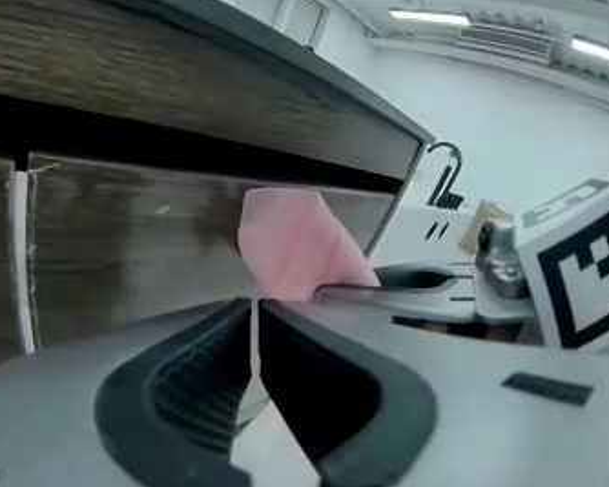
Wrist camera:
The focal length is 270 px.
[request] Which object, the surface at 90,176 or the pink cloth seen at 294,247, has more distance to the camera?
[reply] the pink cloth seen at 294,247
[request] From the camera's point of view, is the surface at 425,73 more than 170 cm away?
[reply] yes
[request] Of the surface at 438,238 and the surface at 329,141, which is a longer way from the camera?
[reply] the surface at 438,238
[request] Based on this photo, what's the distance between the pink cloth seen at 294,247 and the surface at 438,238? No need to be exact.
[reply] 153 cm
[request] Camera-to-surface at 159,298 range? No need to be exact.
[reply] 19 cm
